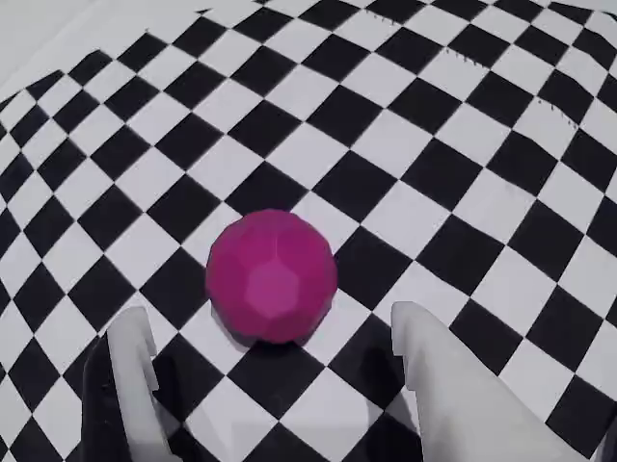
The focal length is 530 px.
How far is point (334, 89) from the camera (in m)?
0.188
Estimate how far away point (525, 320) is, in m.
0.144
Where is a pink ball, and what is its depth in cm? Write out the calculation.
Location: (271, 269)
Edges: (209, 258), (334, 292)
Size in the image = sqrt((334 - 209)**2 + (292 - 258)**2) = 130 px
True size ~ 3.2 cm
Depth = focal length * true size / size in the image = 530 * 3.2 / 130 = 13.0 cm
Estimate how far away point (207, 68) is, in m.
0.199
